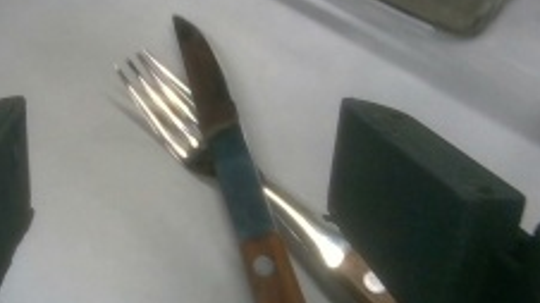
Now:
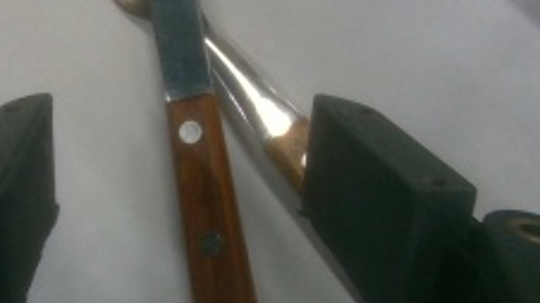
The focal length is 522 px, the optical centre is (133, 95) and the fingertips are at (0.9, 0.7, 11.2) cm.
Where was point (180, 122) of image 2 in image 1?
[253, 258]
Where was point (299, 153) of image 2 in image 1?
[360, 275]
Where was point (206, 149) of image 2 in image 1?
[280, 279]
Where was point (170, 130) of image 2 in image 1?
[246, 265]
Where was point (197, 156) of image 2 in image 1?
[272, 286]
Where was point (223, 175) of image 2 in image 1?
[297, 300]
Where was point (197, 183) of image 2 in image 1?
out of view
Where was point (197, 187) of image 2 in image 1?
out of view
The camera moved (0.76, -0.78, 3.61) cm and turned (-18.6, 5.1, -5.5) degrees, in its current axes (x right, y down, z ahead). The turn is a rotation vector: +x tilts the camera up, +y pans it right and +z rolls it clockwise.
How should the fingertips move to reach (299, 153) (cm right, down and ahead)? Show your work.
Match in image 1: (360, 275)
Lens distortion: small
With the camera's turn undone = (360, 275) rotated by (18.6, -5.1, 5.5) degrees = (286, 113)
Shift in y = 113 - 153 = -40 px
Pixels from centre = 113 - 95 = 18 px
Depth = (focal length * move down - pixels from centre * move ahead) / shift = (522 * (-0.78) - 18 * 3.61) / (-40) = (-407.16 - 64.98) / (-40) = -472.14 / (-40) = 11.8 cm
Right of the camera = (x - centre x) * depth / focal length = (299 - 133) * 11.8 / 522 = 3.8 cm
Down from the camera = (y - centre y) * depth / focal length = (153 - 95) * 11.8 / 522 = 1.3 cm
Offset = (right, down, depth) - fingertips = (3.8, 1.3, 11.8) - (0.9, 0.7, 11.2) = (2.9, 0.6, 0.6) cm
Between the fingers? maybe
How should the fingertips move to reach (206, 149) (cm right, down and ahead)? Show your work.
Match in image 1: (280, 279)
Lens distortion: small
With the camera's turn undone = (280, 279) rotated by (18.6, -5.1, 5.5) degrees = (215, 111)
Shift in y = 111 - 149 = -38 px
Pixels from centre = 111 - 95 = 16 px
Depth = (focal length * move down - pixels from centre * move ahead) / shift = (522 * (-0.78) - 16 * 3.61) / (-38) = (-407.16 - 57.76) / (-38) = -464.92 / (-38) = 12.2 cm
Right of the camera = (x - centre x) * depth / focal length = (206 - 133) * 12.2 / 522 = 1.7 cm
Down from the camera = (y - centre y) * depth / focal length = (149 - 95) * 12.2 / 522 = 1.3 cm
Offset = (right, down, depth) - fingertips = (1.7, 1.3, 12.2) - (0.9, 0.7, 11.2) = (0.8, 0.6, 1.0) cm
Between the fingers? maybe
